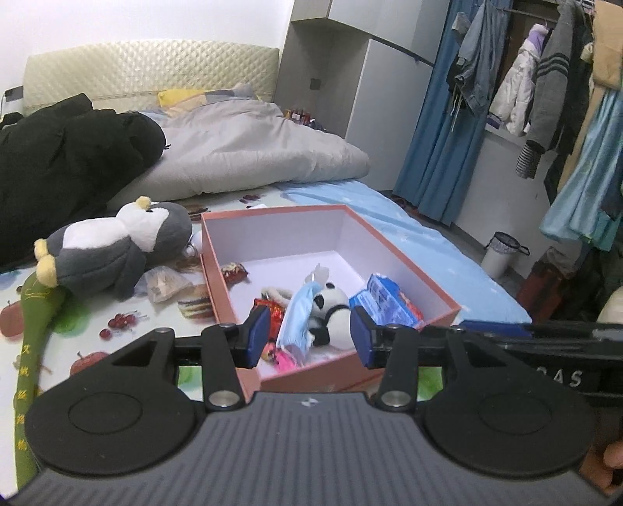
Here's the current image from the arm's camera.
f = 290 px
camera range to the spot at (229,181) - 2.4 feet
viewer distance to the spot at (358,120) - 6.3 feet
the spot at (125,32) camera distance - 3.9 feet
the spot at (442,176) rearward offset from the spot at (509,200) - 1.0 feet
the spot at (509,200) ↔ the spot at (125,32) distance - 9.6 feet
estimated depth of the spot at (261,120) - 4.1 feet
the spot at (255,250) depth estimate - 1.9 feet
real distance the spot at (229,181) to the spot at (261,120) - 2.1 feet
